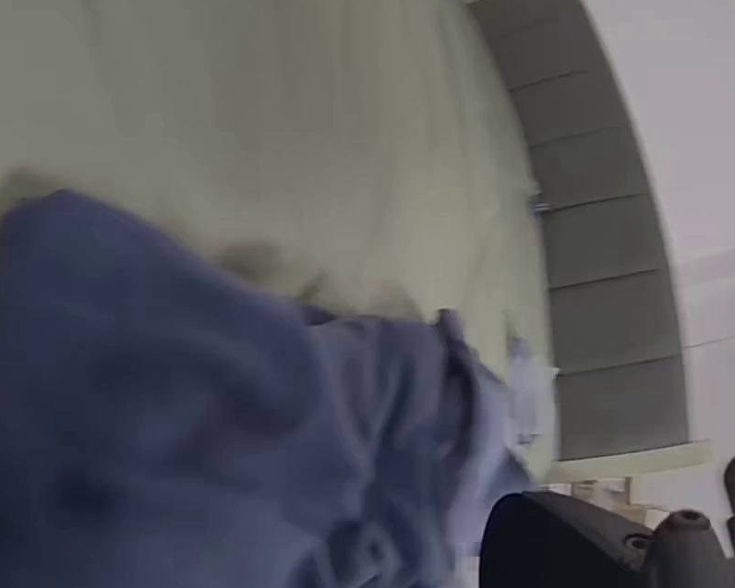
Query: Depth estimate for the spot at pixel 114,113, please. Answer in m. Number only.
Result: 0.156
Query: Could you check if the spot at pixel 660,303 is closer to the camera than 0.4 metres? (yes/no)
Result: No.
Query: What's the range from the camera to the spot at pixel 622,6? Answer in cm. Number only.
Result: 141.4
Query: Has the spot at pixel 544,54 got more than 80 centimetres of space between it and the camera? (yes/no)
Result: Yes.
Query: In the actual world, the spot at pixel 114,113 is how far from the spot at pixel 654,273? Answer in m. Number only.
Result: 1.076
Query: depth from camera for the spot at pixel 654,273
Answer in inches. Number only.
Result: 39.2
